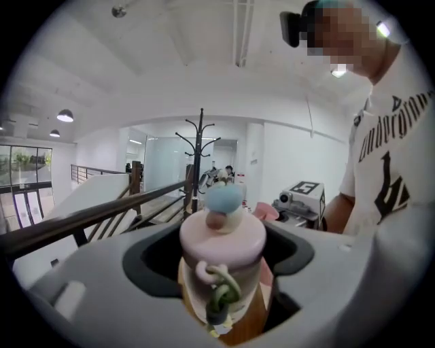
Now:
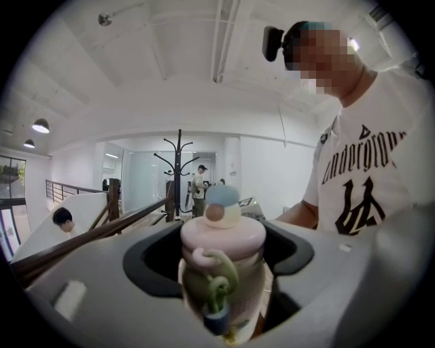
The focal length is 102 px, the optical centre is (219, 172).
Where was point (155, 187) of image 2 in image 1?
[176, 170]
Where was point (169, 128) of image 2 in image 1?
[190, 113]
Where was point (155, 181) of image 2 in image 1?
[177, 165]
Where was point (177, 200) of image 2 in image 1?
[196, 180]
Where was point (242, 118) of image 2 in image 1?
[266, 103]
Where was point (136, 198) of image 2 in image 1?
[158, 181]
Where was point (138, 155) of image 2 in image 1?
[160, 141]
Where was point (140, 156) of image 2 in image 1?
[162, 142]
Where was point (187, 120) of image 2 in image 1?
[209, 104]
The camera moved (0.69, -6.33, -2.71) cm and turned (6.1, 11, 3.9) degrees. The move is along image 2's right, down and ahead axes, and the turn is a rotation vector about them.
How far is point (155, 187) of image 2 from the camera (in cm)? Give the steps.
Match in image 1: (176, 170)
Lens distortion: too large to triangulate
Depth ~ 346.3 cm
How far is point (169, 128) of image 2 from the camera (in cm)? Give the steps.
Match in image 1: (190, 113)
Lens distortion: too large to triangulate
Depth ~ 171.0 cm
